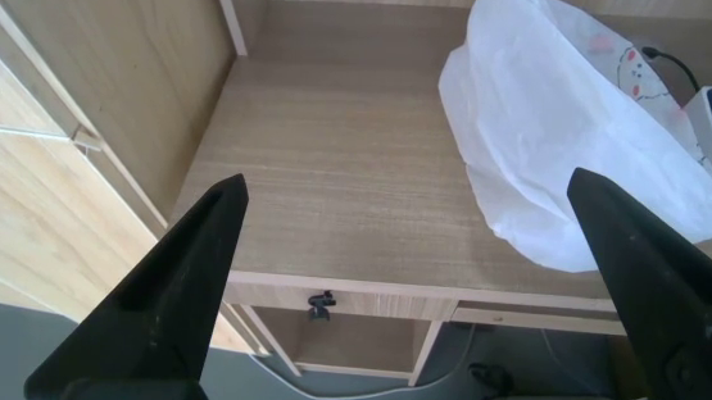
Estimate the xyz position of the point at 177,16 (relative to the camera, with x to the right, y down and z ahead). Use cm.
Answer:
(-18.8, -19.4, 44.5)

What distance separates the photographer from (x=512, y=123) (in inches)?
14.26

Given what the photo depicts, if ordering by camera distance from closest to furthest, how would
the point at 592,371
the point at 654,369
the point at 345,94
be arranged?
the point at 654,369
the point at 345,94
the point at 592,371

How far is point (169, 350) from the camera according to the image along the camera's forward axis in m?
0.08

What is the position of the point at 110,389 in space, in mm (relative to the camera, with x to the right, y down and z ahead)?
(-38, 29, 65)

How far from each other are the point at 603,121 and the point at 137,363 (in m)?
0.34

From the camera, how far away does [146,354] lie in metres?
0.07

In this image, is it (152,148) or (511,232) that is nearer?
(511,232)

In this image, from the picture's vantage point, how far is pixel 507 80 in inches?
14.79

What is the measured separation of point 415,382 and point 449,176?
62.4 centimetres

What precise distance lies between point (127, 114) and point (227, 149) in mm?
106

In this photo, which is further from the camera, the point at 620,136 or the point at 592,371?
the point at 592,371

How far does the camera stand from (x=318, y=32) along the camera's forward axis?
1.956 feet

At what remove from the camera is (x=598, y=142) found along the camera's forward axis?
1.023 ft

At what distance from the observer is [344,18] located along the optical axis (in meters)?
0.61

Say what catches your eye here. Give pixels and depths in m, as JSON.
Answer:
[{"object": "bag", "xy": [572, 118], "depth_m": 0.325}]

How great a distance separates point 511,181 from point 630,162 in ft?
0.29

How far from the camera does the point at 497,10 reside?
0.40 meters
